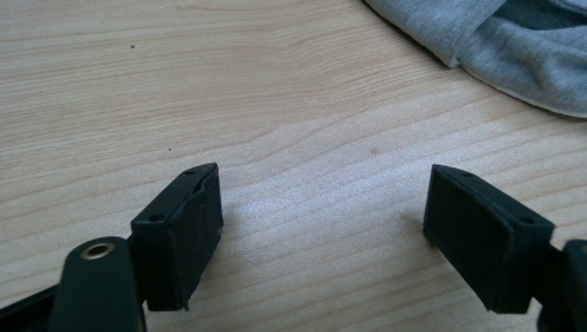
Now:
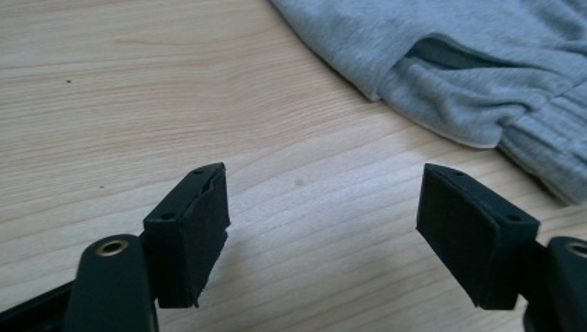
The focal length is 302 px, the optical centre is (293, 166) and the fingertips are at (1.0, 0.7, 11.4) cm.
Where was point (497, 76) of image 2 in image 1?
out of view
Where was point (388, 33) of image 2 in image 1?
out of view
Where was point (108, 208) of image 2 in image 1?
[177, 170]
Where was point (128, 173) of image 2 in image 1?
[195, 136]
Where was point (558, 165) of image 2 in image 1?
out of view
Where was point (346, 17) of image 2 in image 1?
out of view
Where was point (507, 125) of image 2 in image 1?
out of view
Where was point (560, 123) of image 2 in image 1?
out of view
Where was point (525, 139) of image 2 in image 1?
out of view
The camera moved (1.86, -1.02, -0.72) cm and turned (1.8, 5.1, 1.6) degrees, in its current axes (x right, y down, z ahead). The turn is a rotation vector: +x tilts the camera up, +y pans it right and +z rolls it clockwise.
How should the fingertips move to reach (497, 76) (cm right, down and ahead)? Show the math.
Match in image 1: out of view, so can't triangulate
Depth ≈ 14.3 cm
Right of the camera = (x - centre x) * depth / focal length = (497 - 293) * 14.3 / 302 = 9.7 cm
Down from the camera = (y - centre y) * depth / focal length = (76 - 166) * 14.3 / 302 = -4.3 cm
Offset = (right, down, depth) - fingertips = (9.7, -4.3, 14.3) - (1.0, 0.7, 11.4) = (8.7, -5.0, 2.9) cm
If I closed now, would that point be between the fingertips? no
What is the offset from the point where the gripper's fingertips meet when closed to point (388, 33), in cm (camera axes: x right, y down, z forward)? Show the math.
Match in image 1: out of view, so can't triangulate
Depth ≈ 14.9 cm
Right of the camera = (x - centre x) * depth / focal length = (388 - 293) * 14.9 / 302 = 4.7 cm
Down from the camera = (y - centre y) * depth / focal length = (33 - 166) * 14.9 / 302 = -6.6 cm
Offset = (right, down, depth) - fingertips = (4.7, -6.6, 14.9) - (1.0, 0.7, 11.4) = (3.7, -7.3, 3.5) cm
If I closed now, would that point be between the fingertips? no
